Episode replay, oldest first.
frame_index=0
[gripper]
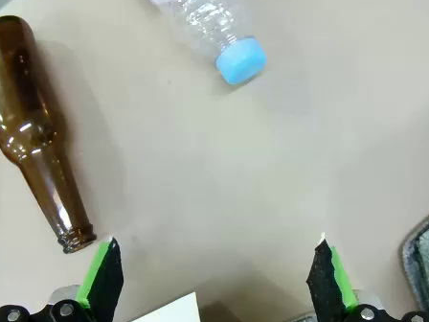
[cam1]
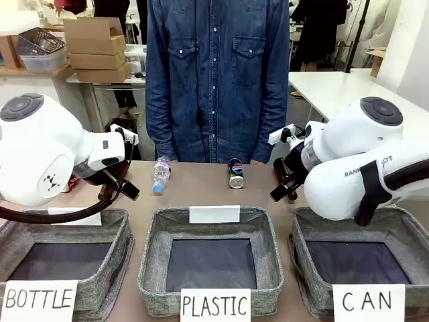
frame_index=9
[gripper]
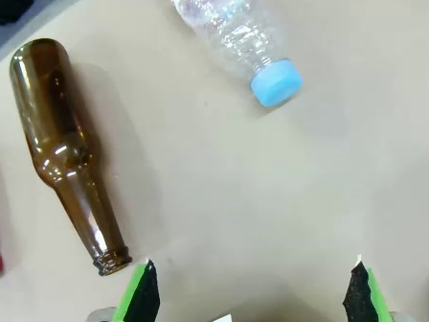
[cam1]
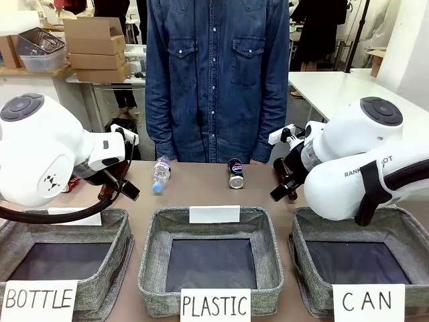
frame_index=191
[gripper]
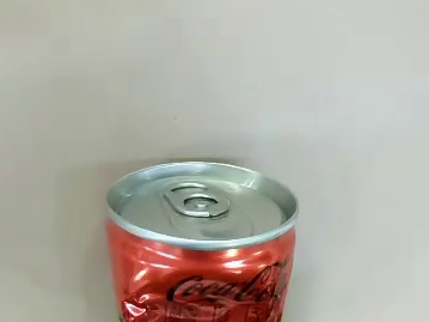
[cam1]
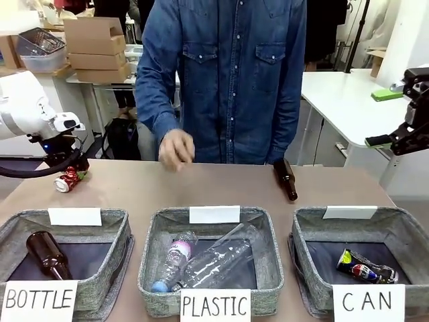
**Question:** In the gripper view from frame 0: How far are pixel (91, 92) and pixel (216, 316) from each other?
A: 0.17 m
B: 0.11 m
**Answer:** A

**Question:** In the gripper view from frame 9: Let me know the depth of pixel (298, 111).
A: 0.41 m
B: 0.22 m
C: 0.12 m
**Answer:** B

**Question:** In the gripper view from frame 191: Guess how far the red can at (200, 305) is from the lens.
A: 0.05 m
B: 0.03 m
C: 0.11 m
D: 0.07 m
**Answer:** C

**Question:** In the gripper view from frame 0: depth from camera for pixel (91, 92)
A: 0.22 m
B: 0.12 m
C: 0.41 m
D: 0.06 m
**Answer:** A

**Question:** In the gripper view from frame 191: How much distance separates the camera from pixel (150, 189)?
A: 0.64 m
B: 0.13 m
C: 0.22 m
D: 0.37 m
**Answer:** B

